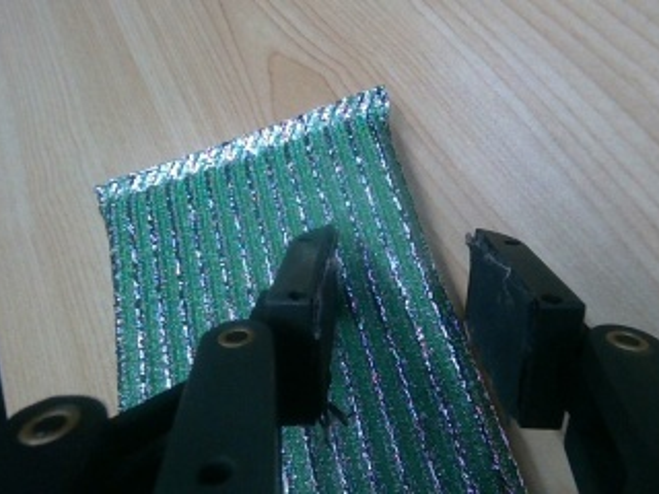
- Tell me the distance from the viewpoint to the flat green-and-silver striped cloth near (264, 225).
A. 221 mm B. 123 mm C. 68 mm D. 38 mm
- B.
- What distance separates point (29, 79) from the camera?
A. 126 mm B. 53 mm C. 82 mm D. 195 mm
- D.
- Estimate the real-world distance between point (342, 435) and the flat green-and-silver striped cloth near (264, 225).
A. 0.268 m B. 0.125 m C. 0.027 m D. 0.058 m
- D.
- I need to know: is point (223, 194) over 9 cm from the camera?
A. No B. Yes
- B.
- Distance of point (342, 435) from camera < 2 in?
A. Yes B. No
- B.
